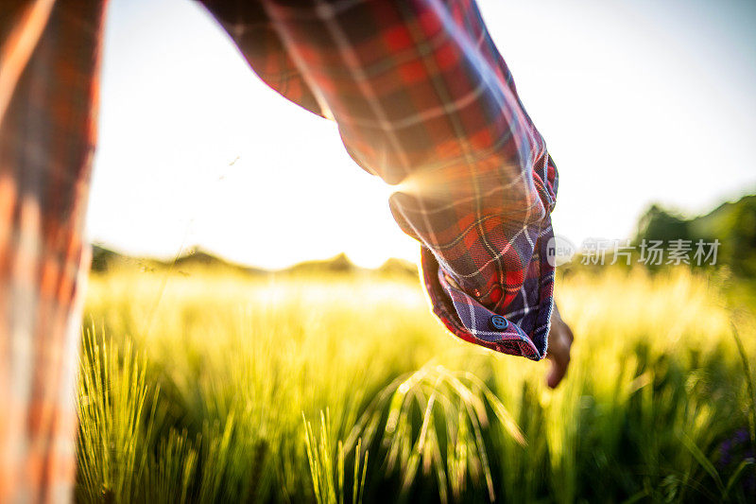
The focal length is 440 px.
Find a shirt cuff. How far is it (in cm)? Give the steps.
Position in the image: (505, 321)
Endpoints: (431, 302), (550, 309)
Apparent size = √((550 − 431)² + (309 − 302)²) = 119 px
Actual size ≈ 11.0 cm
Depth = focal length × actual size / apparent size = 440 × 11.0 / 119 = 40.7 cm
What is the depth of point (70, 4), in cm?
28.5
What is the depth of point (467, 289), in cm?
39.7
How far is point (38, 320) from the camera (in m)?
0.24
